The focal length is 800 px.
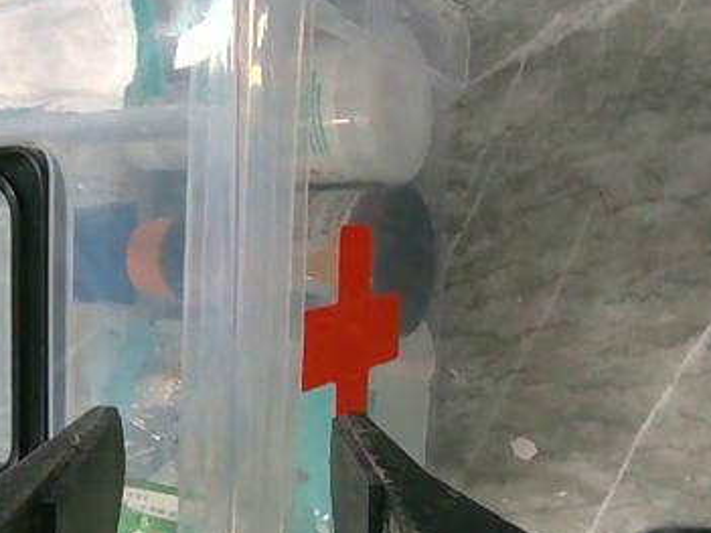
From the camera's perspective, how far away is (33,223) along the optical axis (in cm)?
15.8

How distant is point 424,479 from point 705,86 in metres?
0.167

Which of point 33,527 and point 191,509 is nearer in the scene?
point 33,527

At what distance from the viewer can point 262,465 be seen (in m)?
0.144

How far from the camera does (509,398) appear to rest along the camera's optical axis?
0.821 feet

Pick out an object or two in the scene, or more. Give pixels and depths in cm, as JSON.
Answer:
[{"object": "red cross", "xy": [349, 333], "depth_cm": 20.0}]

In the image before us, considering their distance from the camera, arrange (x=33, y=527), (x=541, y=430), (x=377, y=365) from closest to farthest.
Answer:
(x=33, y=527)
(x=377, y=365)
(x=541, y=430)

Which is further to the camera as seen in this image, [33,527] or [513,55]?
[513,55]

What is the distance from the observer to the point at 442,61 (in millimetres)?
257

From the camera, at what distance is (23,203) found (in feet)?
0.525

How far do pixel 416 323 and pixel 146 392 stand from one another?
4.26 inches

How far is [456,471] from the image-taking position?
0.844ft

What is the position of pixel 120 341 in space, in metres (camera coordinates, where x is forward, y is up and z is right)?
(0.150, -0.015, -0.046)

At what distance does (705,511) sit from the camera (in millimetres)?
226

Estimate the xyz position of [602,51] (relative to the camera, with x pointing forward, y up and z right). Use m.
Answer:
(0.240, 0.060, 0.069)

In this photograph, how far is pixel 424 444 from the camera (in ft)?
0.843

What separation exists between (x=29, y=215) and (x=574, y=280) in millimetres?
156

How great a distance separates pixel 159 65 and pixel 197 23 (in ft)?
0.041
